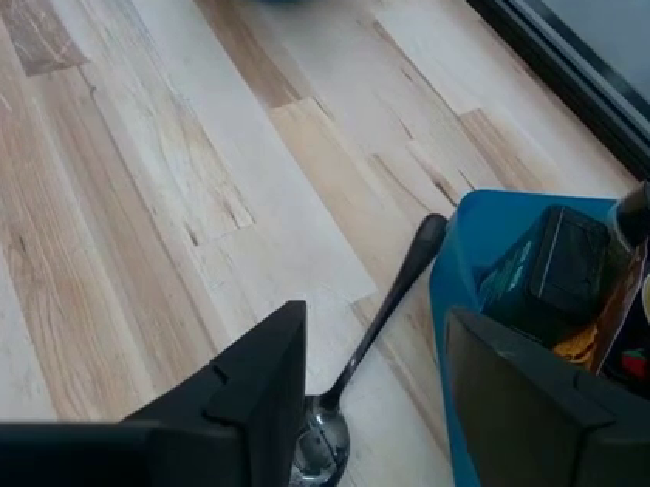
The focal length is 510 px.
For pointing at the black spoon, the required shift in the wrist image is down.
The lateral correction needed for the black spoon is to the left.
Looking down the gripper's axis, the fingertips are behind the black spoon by 8.8 centimeters.
